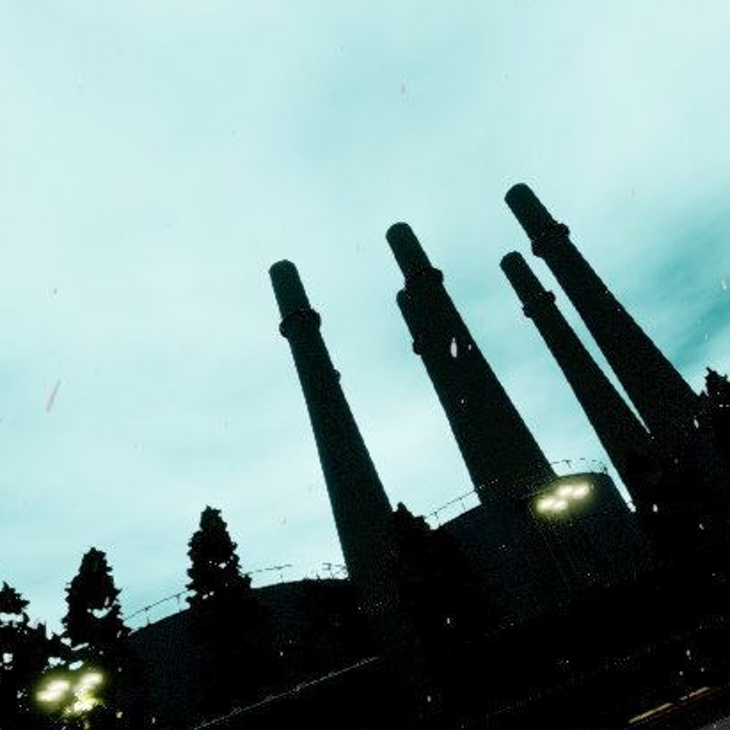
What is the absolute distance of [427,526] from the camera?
110 ft

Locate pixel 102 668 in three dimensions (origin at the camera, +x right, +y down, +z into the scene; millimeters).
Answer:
(-12211, 14525, 26847)

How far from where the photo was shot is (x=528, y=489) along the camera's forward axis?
36551mm

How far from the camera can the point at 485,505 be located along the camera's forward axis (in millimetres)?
36561

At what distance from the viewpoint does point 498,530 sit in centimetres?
3551

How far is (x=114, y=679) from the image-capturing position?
1074 inches

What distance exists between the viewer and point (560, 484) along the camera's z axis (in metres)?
37.0

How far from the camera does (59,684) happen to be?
25.2 meters

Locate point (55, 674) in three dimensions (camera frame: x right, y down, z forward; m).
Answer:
(-19.55, 20.10, 36.70)

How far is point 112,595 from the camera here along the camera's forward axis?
97.3 ft

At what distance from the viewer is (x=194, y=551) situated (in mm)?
31471
